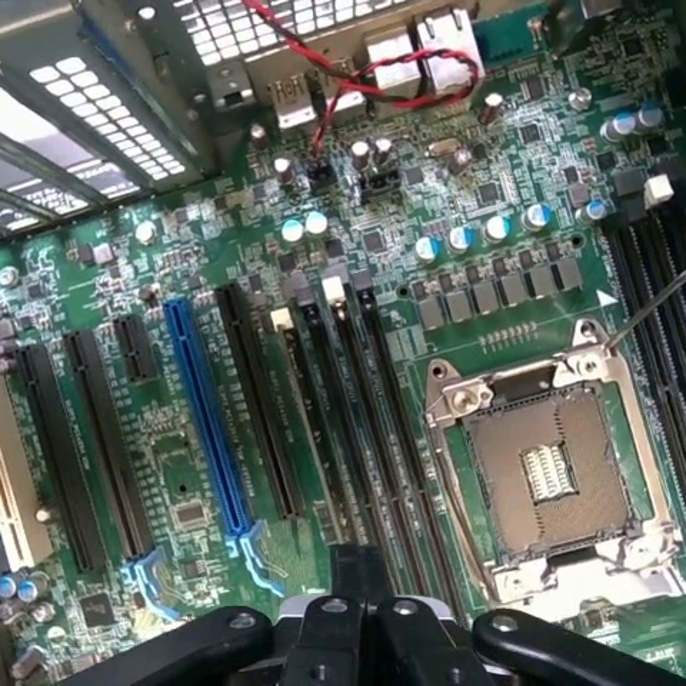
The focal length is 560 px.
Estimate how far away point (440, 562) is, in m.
0.210
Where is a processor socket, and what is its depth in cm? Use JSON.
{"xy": [549, 480], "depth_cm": 21.0}
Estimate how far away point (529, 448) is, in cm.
20.9
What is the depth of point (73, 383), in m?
0.222
